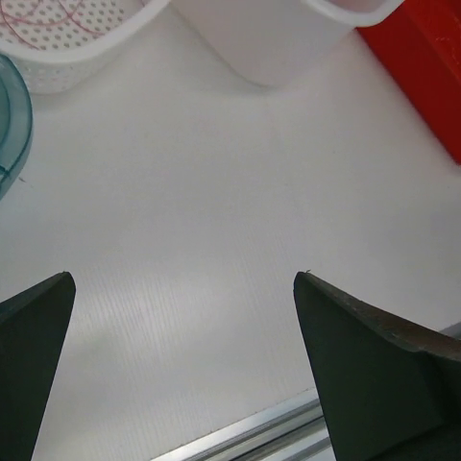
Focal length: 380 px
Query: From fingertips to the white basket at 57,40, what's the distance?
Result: 35.5 cm
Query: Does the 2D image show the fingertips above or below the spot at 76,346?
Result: above
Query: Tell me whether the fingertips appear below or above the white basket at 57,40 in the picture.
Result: below
